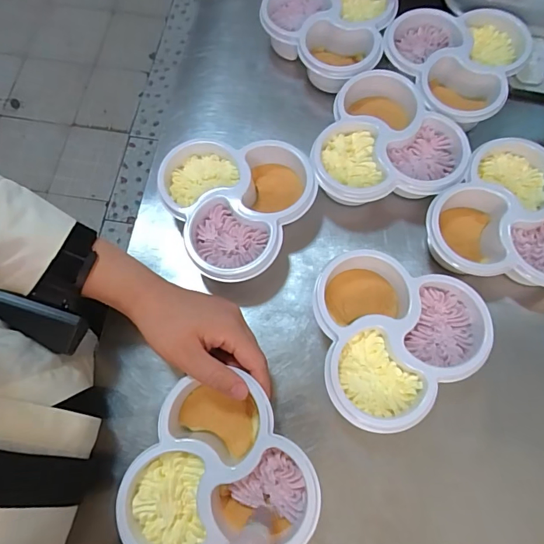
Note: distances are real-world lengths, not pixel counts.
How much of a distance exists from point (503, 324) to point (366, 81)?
27.0 centimetres

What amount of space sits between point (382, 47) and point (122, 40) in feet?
4.311

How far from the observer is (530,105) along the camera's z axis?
0.443 meters

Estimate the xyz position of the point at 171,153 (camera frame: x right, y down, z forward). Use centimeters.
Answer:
(-9.3, -11.0, 39.2)

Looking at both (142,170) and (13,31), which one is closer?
(142,170)

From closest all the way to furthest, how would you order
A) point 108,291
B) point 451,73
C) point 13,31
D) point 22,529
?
point 22,529 → point 108,291 → point 451,73 → point 13,31

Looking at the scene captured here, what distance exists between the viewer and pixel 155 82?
1397 millimetres

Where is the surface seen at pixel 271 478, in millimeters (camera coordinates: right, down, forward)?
(-1, 157, 321)

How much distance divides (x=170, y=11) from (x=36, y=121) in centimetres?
60.1

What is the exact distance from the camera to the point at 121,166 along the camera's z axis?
130.9cm

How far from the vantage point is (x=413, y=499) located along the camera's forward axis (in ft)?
1.125

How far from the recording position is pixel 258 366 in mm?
336

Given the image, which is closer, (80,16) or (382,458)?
(382,458)

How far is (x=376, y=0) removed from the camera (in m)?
0.460

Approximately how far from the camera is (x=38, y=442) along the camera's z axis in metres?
0.282

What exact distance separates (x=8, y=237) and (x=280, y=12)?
369 mm

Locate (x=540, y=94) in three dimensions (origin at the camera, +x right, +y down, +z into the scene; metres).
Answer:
(0.279, -0.184, 0.437)

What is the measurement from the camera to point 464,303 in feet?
1.175

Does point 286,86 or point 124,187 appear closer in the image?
point 286,86

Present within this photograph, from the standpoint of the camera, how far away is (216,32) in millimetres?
485

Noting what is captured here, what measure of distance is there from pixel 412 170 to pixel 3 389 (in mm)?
374

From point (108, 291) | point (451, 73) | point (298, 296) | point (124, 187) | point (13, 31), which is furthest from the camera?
point (13, 31)

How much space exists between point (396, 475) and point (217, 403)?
15.9 cm
